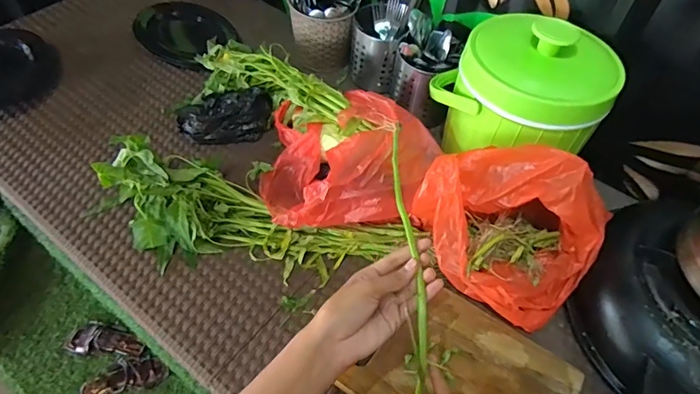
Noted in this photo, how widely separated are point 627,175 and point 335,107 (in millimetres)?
541

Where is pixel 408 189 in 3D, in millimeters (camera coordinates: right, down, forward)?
(84, -11, 665)

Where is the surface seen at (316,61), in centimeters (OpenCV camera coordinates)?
(-6.9, -27.7, 94.2)

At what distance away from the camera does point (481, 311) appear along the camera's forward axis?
653mm

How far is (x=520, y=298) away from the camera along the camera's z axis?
2.057 feet

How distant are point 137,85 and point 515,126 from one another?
0.771 metres

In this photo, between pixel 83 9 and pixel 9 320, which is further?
pixel 9 320

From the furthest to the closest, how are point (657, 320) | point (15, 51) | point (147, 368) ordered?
1. point (147, 368)
2. point (15, 51)
3. point (657, 320)

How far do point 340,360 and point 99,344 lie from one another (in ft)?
4.216

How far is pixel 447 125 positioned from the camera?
2.418 ft

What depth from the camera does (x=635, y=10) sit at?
0.646 m

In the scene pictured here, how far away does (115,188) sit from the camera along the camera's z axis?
0.740 meters

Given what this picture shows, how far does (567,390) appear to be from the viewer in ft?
1.938

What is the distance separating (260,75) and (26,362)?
123.1cm

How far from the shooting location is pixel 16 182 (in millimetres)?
789

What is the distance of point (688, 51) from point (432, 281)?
0.555 m

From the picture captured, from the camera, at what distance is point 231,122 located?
2.678 ft

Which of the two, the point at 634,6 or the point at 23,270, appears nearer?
the point at 634,6

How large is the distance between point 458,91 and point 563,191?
0.690ft

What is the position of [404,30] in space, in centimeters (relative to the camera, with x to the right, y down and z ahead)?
(10.2, -31.1, 86.0)

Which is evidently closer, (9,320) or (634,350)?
(634,350)

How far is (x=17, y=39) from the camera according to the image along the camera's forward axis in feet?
2.886

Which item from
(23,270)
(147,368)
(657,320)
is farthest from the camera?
(23,270)
